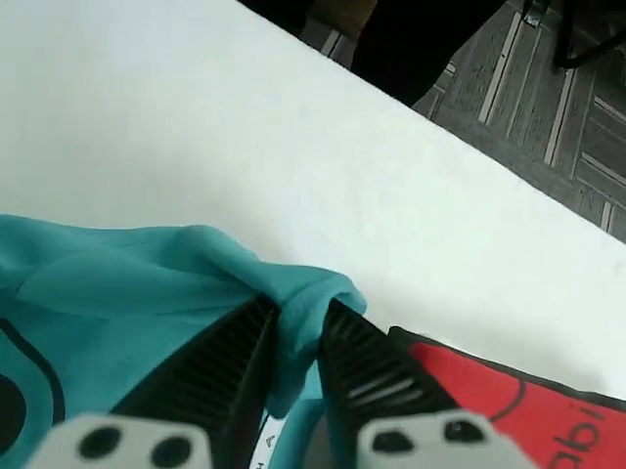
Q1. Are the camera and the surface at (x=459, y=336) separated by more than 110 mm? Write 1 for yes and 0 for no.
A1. 1

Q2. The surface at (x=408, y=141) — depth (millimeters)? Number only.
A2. 282

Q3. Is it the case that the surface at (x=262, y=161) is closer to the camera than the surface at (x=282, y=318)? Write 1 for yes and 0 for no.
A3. 0

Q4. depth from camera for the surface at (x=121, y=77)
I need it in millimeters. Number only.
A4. 237

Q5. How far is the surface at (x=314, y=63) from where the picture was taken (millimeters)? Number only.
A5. 276

